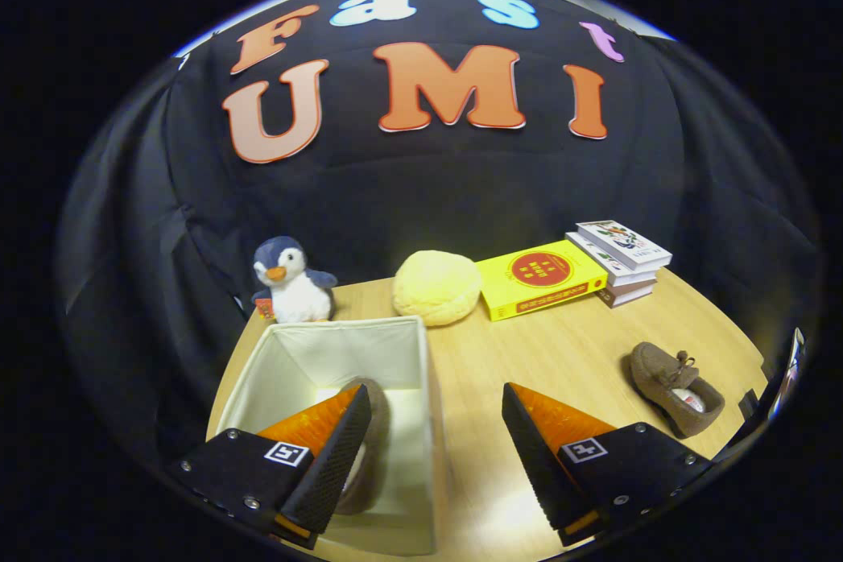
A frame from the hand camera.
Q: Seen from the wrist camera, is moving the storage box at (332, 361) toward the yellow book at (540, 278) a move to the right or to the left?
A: right
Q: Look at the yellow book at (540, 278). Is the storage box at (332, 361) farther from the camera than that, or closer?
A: closer
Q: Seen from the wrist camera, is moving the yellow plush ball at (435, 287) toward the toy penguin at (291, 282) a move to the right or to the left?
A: left
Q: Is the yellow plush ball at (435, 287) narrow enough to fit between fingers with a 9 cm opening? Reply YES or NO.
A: NO
